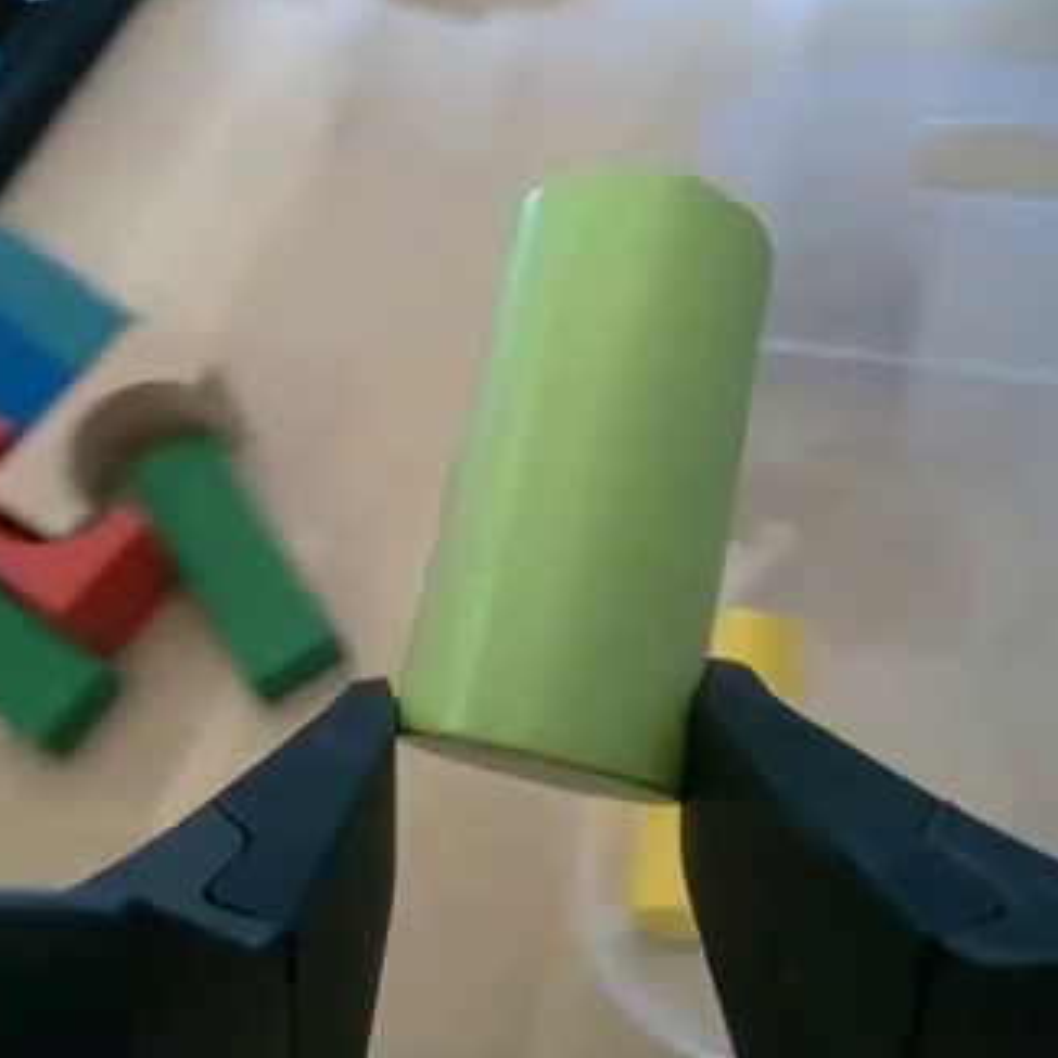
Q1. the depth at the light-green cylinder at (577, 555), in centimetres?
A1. 9.7 cm

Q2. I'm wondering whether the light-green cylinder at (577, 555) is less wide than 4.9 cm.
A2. yes

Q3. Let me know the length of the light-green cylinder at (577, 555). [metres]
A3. 0.061 m

